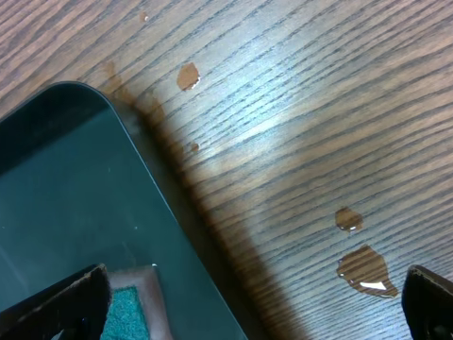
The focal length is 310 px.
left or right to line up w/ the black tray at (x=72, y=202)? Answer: left
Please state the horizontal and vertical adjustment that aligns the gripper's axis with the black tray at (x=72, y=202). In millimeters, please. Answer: left 114 millimeters, down 27 millimeters
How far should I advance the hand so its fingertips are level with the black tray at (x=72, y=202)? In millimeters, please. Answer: 91 millimeters
